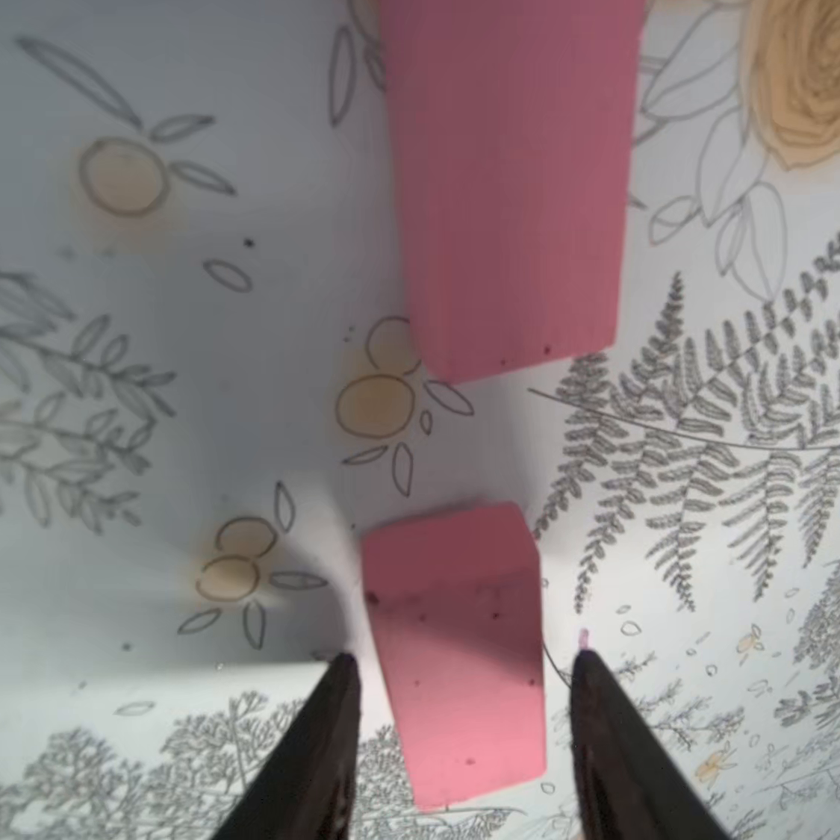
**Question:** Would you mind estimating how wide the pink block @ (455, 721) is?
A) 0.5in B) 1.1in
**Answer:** B) 1.1in

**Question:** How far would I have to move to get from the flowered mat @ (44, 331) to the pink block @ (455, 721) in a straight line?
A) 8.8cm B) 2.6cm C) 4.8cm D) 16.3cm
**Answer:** A) 8.8cm

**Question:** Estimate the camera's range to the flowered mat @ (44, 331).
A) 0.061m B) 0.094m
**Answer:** A) 0.061m

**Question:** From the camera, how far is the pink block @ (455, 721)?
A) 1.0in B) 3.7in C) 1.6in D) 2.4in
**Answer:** B) 3.7in

